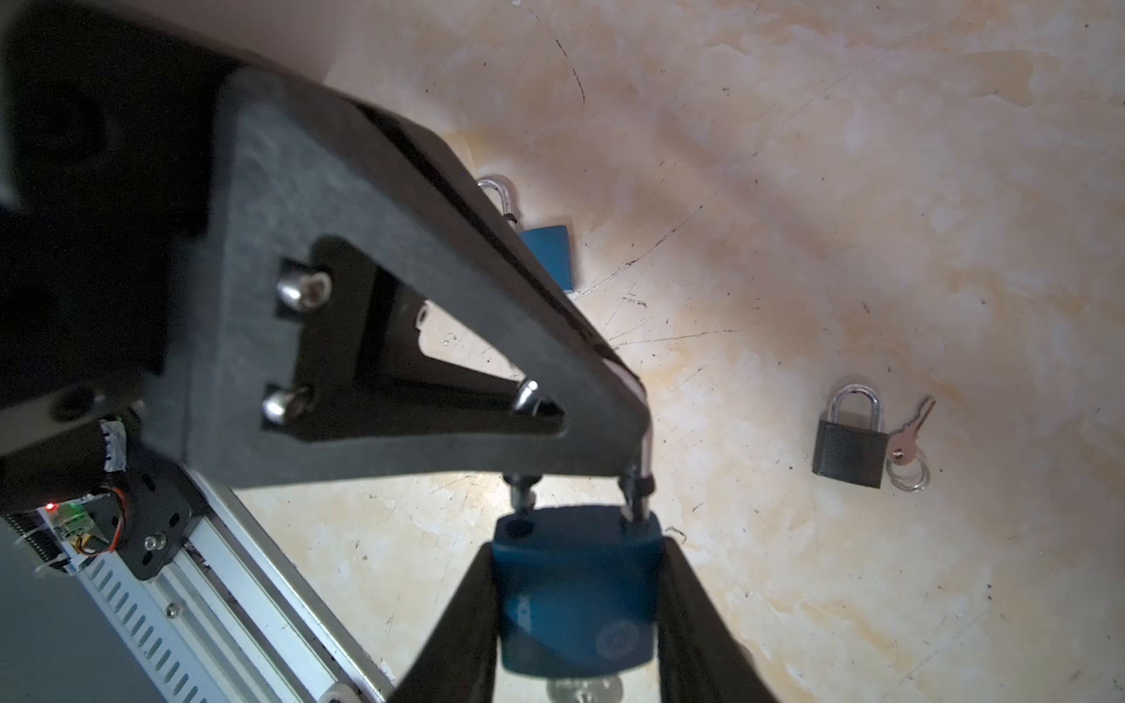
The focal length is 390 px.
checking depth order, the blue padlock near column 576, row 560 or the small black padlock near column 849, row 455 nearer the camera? blue padlock
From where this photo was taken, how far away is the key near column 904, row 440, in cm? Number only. 21.6
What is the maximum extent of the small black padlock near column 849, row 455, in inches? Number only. 2.0
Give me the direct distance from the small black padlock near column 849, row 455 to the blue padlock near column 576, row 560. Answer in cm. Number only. 19.8
